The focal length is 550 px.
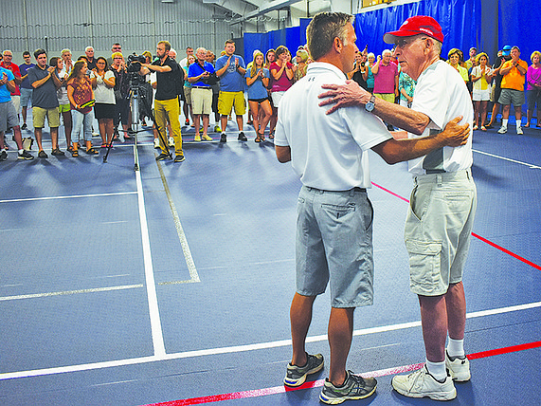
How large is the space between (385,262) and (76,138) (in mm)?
7473

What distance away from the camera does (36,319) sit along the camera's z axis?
3846mm

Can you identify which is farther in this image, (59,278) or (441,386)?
(59,278)

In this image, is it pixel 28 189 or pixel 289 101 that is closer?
pixel 289 101

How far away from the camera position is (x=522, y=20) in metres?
13.8

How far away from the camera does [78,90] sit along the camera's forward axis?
9.87 meters

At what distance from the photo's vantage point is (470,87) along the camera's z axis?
1366 centimetres

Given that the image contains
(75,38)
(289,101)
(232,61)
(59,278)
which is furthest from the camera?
(75,38)

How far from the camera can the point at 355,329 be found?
359cm

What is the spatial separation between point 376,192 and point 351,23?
499 cm

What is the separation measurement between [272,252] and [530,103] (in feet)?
34.6

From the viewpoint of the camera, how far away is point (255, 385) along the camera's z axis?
2.99 metres

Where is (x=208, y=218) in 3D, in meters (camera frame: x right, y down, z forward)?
(-0.69, 0.18, 6.26)

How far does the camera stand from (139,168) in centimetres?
913

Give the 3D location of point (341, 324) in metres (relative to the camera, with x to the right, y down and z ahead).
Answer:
(0.34, 0.59, 2.65)

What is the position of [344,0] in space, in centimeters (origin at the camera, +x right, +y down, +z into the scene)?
(309, -843, 2290)

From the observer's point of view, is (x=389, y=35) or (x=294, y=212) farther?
(x=294, y=212)

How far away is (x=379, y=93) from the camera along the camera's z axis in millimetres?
12403

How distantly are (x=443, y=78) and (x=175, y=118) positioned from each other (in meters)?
7.35

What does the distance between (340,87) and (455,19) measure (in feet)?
50.4

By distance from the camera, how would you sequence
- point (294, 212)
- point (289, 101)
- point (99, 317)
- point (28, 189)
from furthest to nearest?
point (28, 189) > point (294, 212) > point (99, 317) > point (289, 101)

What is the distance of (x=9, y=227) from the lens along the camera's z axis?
6.06 m

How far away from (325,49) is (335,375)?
1589 millimetres
